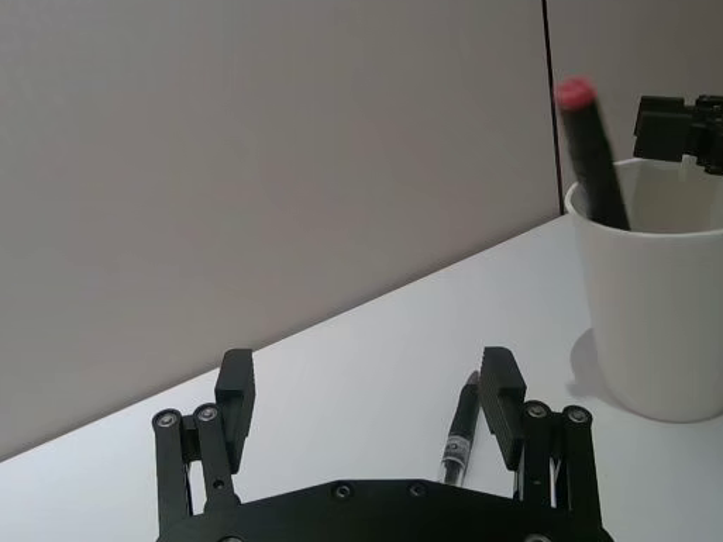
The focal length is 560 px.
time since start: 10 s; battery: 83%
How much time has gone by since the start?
It has been 10 seconds since the start.
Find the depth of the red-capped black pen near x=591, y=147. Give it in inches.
9 inches
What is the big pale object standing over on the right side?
A white cup
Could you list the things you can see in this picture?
I can see a white cup, a black pen with a red end in the cup, another pen on the white table, and black gripper parts.
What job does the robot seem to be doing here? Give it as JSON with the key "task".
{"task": "putting pens into a cup"}
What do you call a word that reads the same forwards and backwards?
A palindrome
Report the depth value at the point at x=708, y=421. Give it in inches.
11 inches
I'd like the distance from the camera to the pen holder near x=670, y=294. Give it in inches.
9 inches
